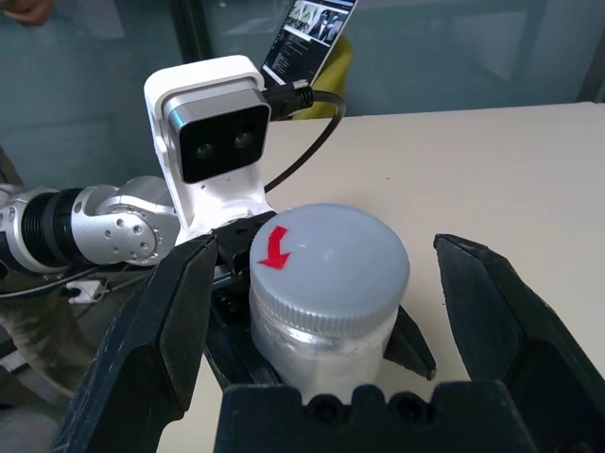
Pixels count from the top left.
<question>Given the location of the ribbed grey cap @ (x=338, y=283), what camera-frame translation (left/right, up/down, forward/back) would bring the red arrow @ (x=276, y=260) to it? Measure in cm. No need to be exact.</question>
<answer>2 centimeters right, 1 centimeter down, 1 centimeter back</answer>
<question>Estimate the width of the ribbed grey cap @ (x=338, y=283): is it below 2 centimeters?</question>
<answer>No</answer>
